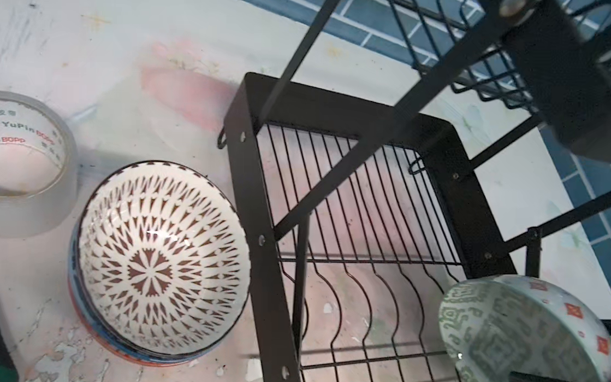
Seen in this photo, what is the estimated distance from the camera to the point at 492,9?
173 mm

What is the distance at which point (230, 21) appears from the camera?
0.51m

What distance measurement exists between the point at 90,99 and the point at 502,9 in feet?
1.06

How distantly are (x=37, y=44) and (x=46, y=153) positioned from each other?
12.2 centimetres

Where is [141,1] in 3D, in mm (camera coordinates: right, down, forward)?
(-196, -204, 444)

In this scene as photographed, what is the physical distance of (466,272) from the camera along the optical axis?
0.46 m

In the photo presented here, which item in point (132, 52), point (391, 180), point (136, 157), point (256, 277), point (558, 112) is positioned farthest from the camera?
point (391, 180)

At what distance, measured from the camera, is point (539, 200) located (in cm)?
70.1

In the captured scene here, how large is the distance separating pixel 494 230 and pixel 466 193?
5.0 centimetres

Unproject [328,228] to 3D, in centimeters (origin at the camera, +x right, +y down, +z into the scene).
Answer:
(2.2, 4.1, 41.3)

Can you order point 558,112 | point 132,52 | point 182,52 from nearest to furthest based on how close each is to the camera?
point 558,112 → point 132,52 → point 182,52

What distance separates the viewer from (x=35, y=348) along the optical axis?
20.7 centimetres

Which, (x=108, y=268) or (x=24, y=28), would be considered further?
(x=24, y=28)

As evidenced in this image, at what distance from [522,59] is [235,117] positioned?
0.842 feet

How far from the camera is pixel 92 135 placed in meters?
0.32

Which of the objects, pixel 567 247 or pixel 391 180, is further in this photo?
pixel 567 247

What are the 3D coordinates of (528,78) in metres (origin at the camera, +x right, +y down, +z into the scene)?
(0.075, -0.034, 0.162)

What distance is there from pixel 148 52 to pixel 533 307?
1.344ft

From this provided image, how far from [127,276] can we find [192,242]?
53mm

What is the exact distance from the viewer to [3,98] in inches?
9.60

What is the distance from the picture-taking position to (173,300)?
0.24 meters

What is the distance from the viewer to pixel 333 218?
425 millimetres

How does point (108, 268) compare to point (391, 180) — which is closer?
point (108, 268)
